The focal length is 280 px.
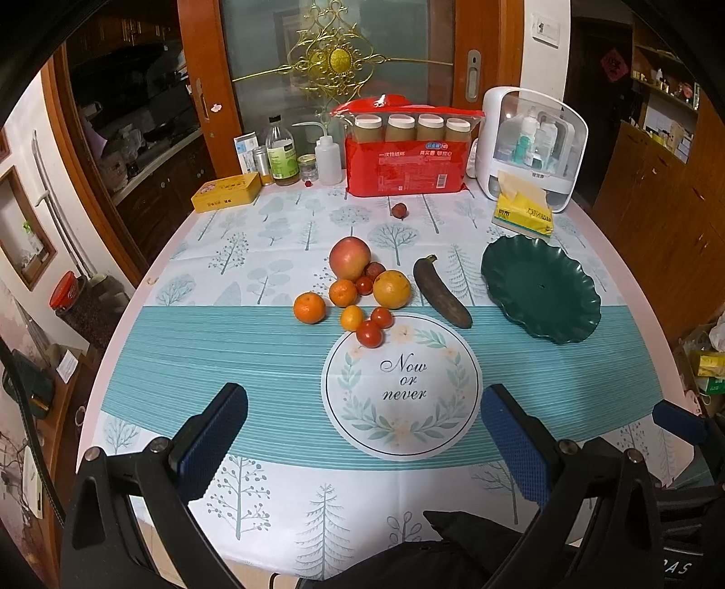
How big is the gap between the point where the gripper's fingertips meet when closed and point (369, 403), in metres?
0.206

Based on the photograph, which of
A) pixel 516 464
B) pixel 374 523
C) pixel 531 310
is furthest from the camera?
pixel 531 310

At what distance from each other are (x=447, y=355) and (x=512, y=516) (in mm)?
230

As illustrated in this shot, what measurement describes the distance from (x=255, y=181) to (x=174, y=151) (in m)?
1.294

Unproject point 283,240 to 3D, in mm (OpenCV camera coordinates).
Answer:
(-152, -131, 526)

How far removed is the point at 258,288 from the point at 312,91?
0.567 m

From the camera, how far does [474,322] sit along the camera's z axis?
1.264 ft

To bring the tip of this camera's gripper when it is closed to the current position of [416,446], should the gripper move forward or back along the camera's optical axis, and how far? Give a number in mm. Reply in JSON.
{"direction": "forward", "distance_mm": 152}

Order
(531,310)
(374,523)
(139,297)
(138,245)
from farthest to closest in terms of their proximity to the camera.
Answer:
(138,245)
(139,297)
(531,310)
(374,523)

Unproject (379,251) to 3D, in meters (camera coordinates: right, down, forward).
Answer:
(0.034, -0.100, 0.491)

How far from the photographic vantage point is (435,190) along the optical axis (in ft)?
2.014

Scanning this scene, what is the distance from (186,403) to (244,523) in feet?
0.600

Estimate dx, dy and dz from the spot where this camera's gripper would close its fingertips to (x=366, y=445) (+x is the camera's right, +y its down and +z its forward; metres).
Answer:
(0.007, 0.121, 0.157)

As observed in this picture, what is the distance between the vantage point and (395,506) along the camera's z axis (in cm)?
24.1

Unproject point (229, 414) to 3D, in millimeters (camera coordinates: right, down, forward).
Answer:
(-51, 41, 93)

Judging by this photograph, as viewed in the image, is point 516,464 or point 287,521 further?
point 287,521

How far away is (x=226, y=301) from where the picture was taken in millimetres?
433

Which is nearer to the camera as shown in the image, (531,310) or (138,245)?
(531,310)

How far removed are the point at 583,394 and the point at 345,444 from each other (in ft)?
1.114

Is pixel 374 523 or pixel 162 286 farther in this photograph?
pixel 162 286

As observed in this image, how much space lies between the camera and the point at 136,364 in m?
0.356

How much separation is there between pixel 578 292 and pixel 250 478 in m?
0.588

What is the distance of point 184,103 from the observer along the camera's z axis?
1.398 metres

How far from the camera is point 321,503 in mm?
245

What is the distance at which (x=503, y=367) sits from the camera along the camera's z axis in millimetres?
336

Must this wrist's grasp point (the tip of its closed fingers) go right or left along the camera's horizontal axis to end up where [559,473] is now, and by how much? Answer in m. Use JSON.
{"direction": "right", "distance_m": 0.059}

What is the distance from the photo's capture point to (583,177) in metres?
1.598
